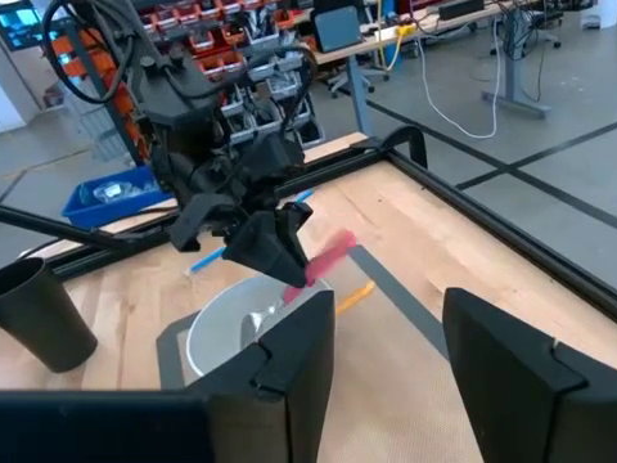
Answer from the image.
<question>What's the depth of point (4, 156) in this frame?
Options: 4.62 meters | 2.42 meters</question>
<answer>4.62 meters</answer>
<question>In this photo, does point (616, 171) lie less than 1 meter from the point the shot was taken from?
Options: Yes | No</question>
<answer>No</answer>
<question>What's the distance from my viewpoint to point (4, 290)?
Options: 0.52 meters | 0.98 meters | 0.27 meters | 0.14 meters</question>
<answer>0.52 meters</answer>
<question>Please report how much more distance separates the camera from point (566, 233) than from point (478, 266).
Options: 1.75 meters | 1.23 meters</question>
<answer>1.23 meters</answer>
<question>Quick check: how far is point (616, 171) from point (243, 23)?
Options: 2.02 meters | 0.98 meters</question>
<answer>2.02 meters</answer>
